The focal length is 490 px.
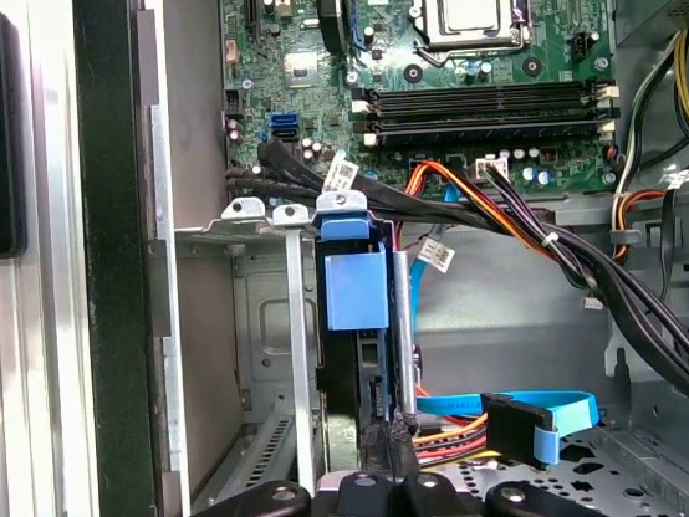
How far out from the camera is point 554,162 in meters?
0.30

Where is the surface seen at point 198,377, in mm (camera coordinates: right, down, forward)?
(-71, 57, 240)

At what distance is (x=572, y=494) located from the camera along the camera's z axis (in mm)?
228

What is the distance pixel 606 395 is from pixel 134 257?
30.3 cm

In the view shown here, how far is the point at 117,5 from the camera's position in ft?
0.51

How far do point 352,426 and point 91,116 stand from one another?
13.5cm

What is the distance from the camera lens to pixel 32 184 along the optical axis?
33.8 centimetres

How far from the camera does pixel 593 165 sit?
30.3cm

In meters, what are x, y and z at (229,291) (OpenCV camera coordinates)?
(-0.074, 0.021, 0.318)

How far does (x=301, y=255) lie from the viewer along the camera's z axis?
176 mm

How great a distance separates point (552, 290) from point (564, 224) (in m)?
0.04

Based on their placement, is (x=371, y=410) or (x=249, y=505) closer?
(x=249, y=505)

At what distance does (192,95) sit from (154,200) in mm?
109

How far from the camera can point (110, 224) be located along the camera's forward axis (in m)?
0.16

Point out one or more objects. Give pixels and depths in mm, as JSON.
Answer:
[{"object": "disk", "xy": [355, 323], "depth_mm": 169}]

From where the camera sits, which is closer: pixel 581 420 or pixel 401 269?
pixel 581 420

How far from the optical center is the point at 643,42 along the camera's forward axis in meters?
0.30

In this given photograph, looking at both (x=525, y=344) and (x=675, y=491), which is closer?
(x=675, y=491)
